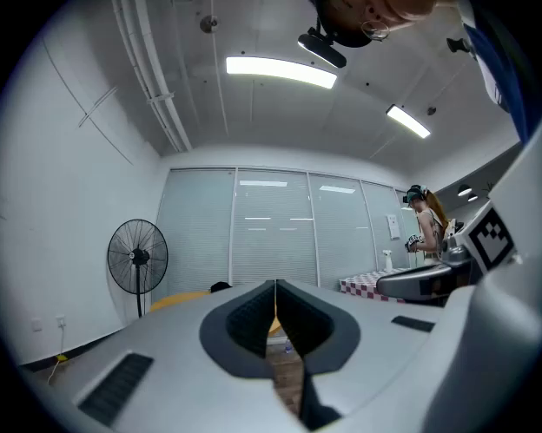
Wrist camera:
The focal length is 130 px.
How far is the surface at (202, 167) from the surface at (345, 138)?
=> Around 9.7 feet.
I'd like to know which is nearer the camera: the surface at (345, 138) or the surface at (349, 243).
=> The surface at (349, 243) is the nearer one.
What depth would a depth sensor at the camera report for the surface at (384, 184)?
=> 7.3 feet.
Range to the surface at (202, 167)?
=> I'd say 5.8 feet.
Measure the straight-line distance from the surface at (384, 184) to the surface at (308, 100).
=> roughly 7.4 feet
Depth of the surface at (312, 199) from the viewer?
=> Roughly 6.1 feet from the viewpoint.
